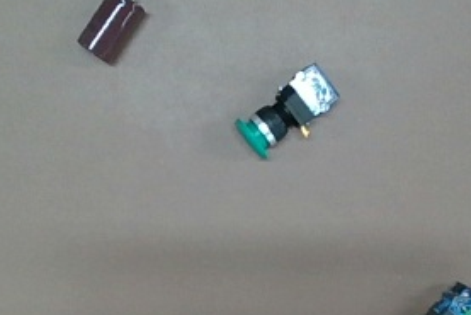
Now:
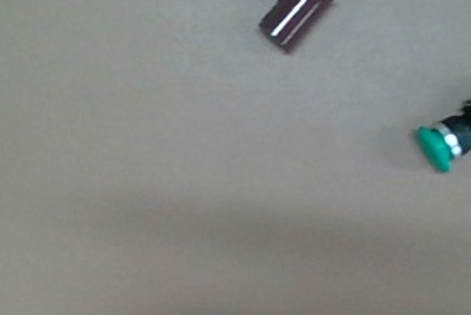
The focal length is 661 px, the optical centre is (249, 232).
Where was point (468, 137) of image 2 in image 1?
[279, 124]
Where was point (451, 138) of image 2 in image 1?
[263, 127]
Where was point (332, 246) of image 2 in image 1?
[176, 238]
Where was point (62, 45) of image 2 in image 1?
out of view
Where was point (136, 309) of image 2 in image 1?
out of view
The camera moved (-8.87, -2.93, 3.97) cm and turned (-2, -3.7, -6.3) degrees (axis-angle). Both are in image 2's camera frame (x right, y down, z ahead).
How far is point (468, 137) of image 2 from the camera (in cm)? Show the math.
In image 1: (279, 124)
Lens distortion: small
Without the rotation = (279, 124) rotated by (2, 3.7, 6.3) degrees = (335, 106)
Shift in x = 335 − 468 = -133 px
Pixels from centre = 335 − 249 = 86 px
Depth = (focal length × move right − pixels from centre × move ahead) ÷ shift = (661 × (-8.87) − 86 × 3.97) ÷ (-133) = (-5863.07 − 341.42) ÷ (-133) = -6204.49 ÷ (-133) = 46.7 cm
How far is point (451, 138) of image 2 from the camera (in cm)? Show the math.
In image 1: (263, 127)
Lens distortion: small
Without the rotation = (263, 127) rotated by (2, 3.7, 6.3) degrees = (319, 107)
Shift in x = 319 − 451 = -132 px
Pixels from centre = 319 − 249 = 70 px
Depth = (focal length × move right − pixels from centre × move ahead) ÷ shift = (661 × (-8.87) − 70 × 3.97) ÷ (-132) = (-5863.07 − 277.9) ÷ (-132) = -6140.97 ÷ (-132) = 46.5 cm
